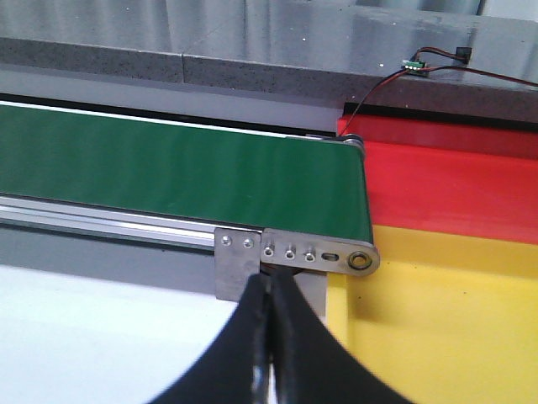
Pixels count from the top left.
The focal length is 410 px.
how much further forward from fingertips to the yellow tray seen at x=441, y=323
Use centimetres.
About 16.0 centimetres.
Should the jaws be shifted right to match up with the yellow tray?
Yes.
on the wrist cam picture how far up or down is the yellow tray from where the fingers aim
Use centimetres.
I'd say 13.0 centimetres down.
